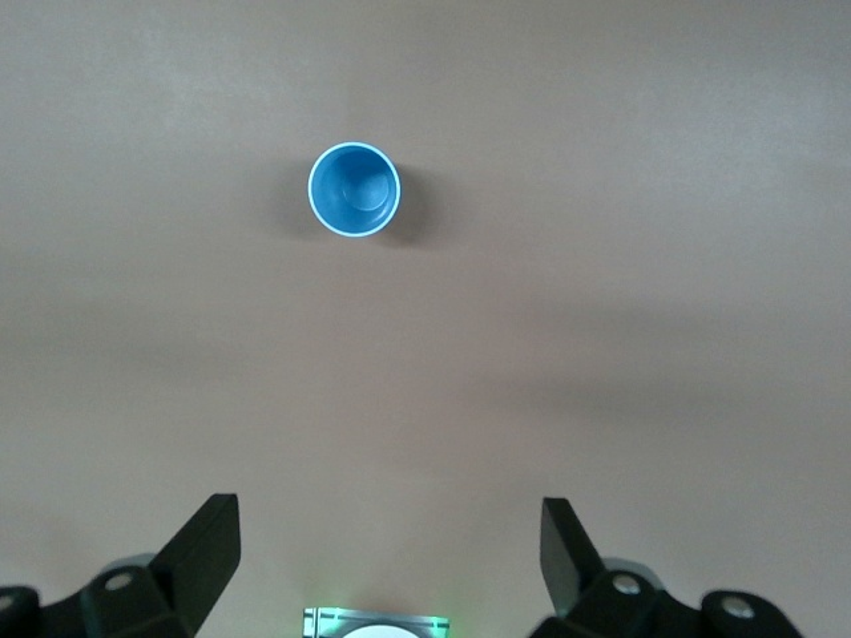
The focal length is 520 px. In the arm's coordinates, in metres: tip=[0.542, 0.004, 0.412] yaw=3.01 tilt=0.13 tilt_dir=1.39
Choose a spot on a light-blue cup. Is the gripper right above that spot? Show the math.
Light-blue cup: pixel (353, 185)
Going straight down, the gripper lands at: (416, 284)
Offset right in the image ~ -0.064 m
Offset up in the image ~ 0.105 m
Image right, in the arm's axes = (cos(yaw), sin(yaw)) = (cos(3.01), sin(3.01)) = (-0.991, 0.131)
Image up, in the arm's axes = (-sin(yaw), cos(yaw)) = (-0.131, -0.991)
Move = offset right * image right + offset up * image up = -0.064 * (-0.991, 0.131) + 0.105 * (-0.131, -0.991) = (0.050, -0.112) m
Goal = tip + move = (0.542, 0.004) + (0.050, -0.112) = (0.592, -0.108) m
Length of the move = sqrt(0.050**2 + (-0.112)**2) = 0.123 m
Lined up (within 0.02 m)? 0.123 >= 0.02, so no
